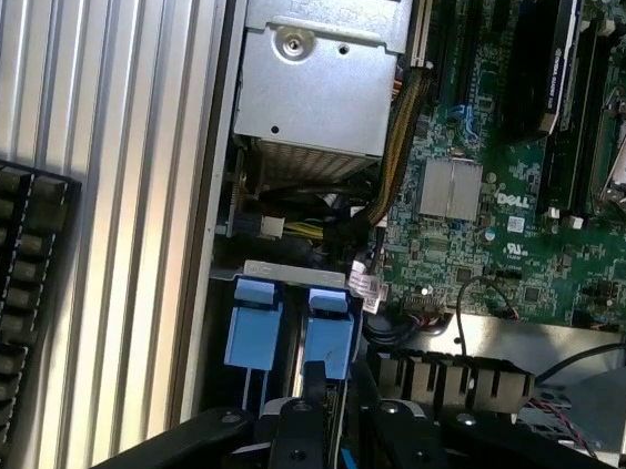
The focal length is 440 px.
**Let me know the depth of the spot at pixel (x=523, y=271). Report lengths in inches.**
13.7 inches.

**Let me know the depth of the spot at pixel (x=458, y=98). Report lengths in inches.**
13.0 inches.

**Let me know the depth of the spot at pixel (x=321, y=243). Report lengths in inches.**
10.9 inches.

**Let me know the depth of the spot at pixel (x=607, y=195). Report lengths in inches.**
13.7 inches.

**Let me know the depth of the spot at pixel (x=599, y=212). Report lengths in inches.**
13.9 inches.

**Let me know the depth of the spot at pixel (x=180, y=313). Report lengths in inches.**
13.7 inches.

